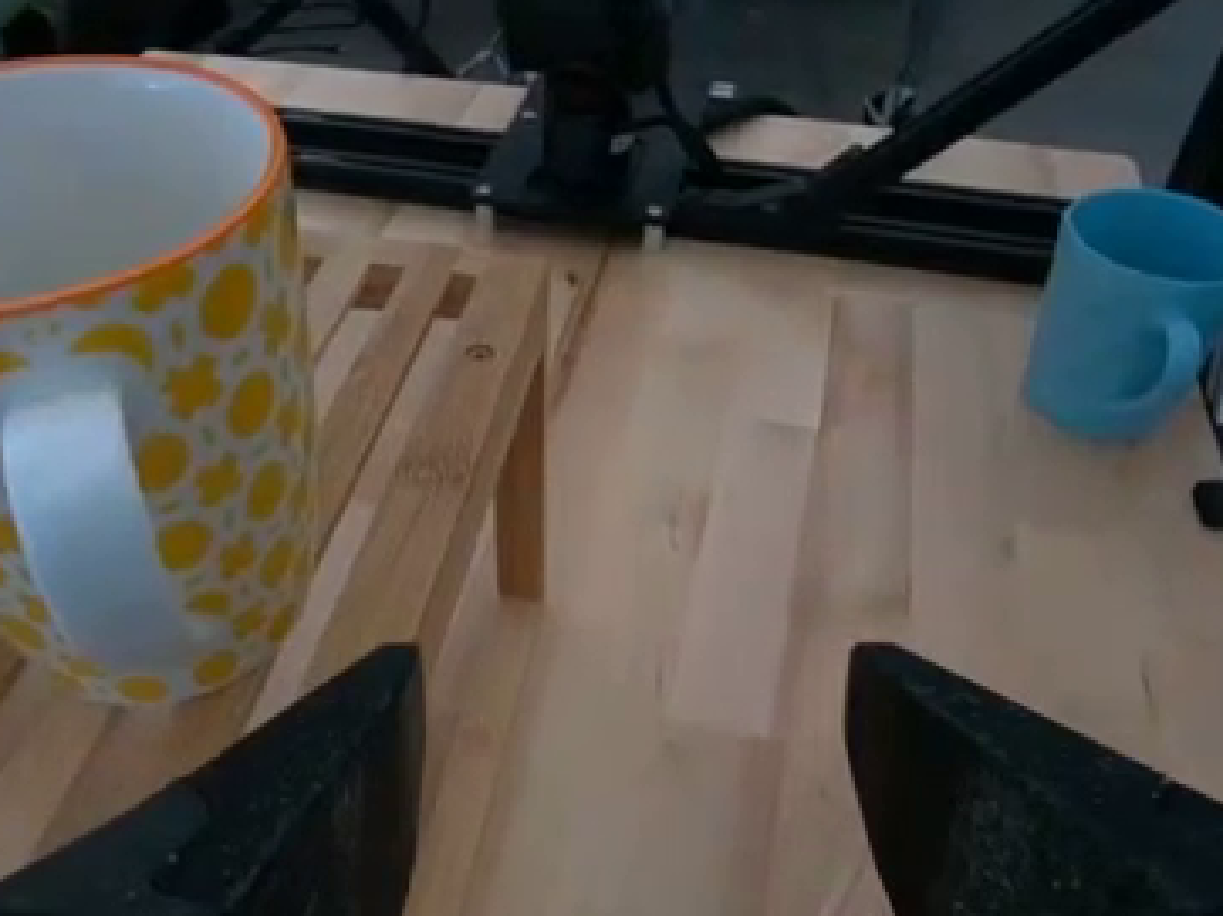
If a sonar at the camera pinged, whose echo would come back last, the yellow-dotted mug at pixel (15,231) or the blue mug at pixel (1146,329)?
1) the yellow-dotted mug 2) the blue mug
2
If x increases rightward in the image, is the image x of the yellow-dotted mug at pixel (15,231) minus the image x of the blue mug at pixel (1146,329) negative or positive?
1) positive 2) negative
2
Would moving the blue mug at pixel (1146,329) a bit to the right, as the camera sees it, bring it sideways closer to the yellow-dotted mug at pixel (15,231)?
1) yes 2) no
2
